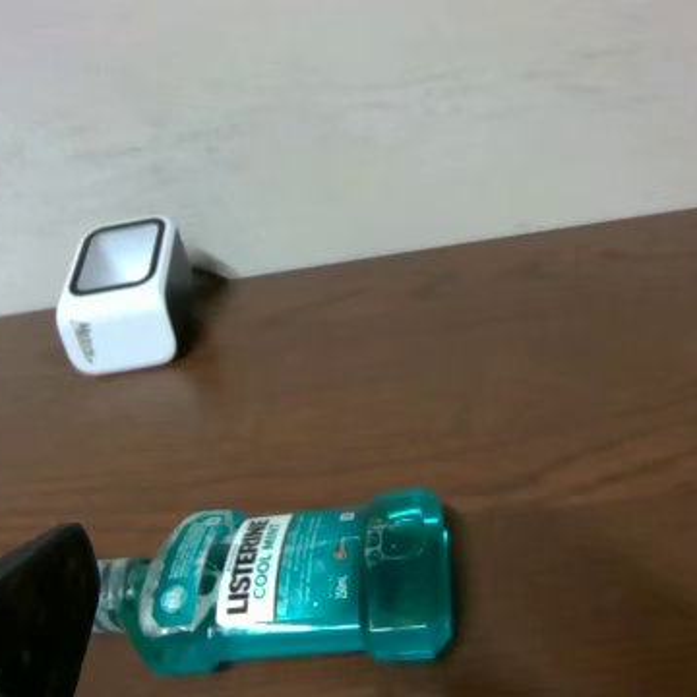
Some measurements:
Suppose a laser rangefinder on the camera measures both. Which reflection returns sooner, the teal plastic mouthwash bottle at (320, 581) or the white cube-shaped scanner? the teal plastic mouthwash bottle
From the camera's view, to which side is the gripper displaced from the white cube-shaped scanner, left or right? right
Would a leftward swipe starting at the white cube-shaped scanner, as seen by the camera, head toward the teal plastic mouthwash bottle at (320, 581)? no
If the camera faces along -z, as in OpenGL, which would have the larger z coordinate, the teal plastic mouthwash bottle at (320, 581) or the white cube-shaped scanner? the teal plastic mouthwash bottle
